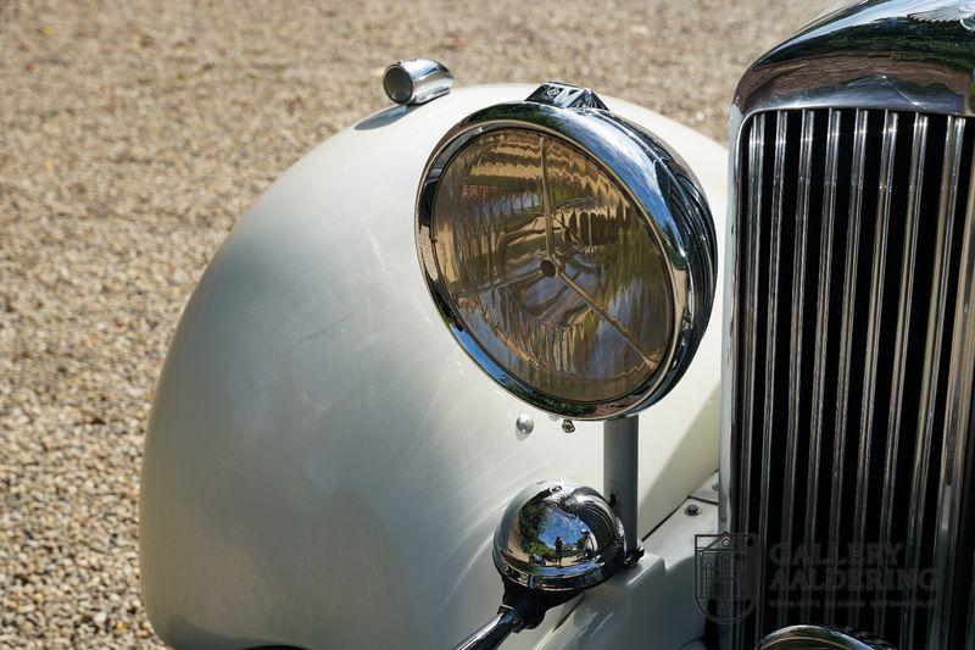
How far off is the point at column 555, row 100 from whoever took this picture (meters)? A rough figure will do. ~1.18m
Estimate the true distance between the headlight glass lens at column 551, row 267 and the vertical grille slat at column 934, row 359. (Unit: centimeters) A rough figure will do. ~29cm
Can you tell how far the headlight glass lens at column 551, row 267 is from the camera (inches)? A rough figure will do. ~48in
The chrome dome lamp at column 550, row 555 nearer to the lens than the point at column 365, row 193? yes
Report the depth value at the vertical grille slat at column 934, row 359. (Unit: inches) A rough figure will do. ~49in
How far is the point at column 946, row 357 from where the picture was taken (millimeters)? ~1237mm
